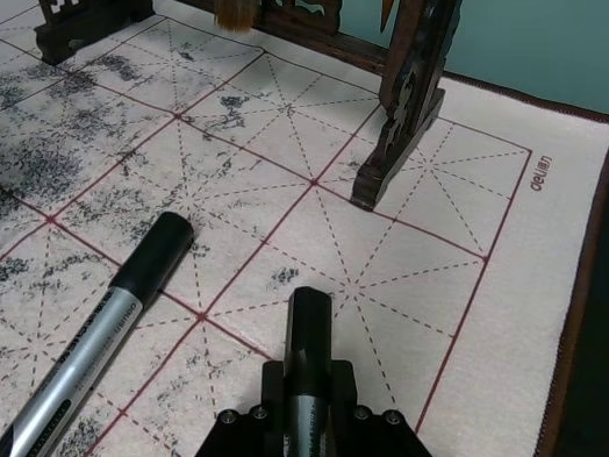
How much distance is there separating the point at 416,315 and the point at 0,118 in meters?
0.268

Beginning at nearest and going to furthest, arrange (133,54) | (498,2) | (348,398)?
1. (348,398)
2. (498,2)
3. (133,54)

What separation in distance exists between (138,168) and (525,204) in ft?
0.700

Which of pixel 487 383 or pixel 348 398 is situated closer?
pixel 348 398

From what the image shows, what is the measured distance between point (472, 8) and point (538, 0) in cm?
3.8

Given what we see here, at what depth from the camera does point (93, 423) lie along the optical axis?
168 mm

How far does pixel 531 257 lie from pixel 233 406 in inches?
6.24

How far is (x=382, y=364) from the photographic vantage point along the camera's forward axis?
0.622ft

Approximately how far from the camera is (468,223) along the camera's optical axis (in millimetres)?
240

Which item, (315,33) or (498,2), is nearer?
(315,33)

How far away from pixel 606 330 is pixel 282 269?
0.145 m

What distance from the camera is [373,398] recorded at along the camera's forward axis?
181mm

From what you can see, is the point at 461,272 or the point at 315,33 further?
the point at 315,33

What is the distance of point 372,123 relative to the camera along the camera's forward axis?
290mm

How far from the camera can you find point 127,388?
0.579 ft

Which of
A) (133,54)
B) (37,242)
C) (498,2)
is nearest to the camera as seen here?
(37,242)

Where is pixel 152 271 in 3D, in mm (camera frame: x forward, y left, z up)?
(196, 66, -19)

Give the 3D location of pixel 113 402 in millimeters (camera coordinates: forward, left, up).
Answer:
(173, 74, -68)

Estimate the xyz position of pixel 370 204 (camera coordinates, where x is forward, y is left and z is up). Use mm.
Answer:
(240, -34, 13)

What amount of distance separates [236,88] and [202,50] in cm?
5.6

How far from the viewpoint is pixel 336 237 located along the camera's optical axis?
0.230 m

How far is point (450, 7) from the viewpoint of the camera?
7.81 inches

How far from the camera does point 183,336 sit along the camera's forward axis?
0.630ft
